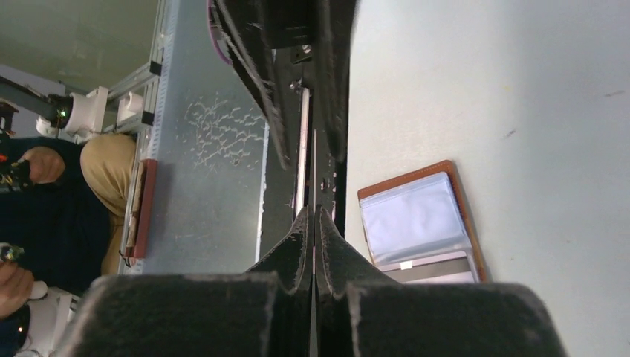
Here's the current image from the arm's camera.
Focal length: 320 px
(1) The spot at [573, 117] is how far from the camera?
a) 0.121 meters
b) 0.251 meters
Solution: b
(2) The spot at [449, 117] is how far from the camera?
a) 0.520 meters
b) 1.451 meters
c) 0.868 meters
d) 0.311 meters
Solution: d
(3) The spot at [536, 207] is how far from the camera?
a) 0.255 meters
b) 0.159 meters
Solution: a
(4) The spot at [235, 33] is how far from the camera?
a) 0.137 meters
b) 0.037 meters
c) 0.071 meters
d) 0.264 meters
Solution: a
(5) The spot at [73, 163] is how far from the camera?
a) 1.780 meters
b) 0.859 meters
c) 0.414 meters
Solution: b
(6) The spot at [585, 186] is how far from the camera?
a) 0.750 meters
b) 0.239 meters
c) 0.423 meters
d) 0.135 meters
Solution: b
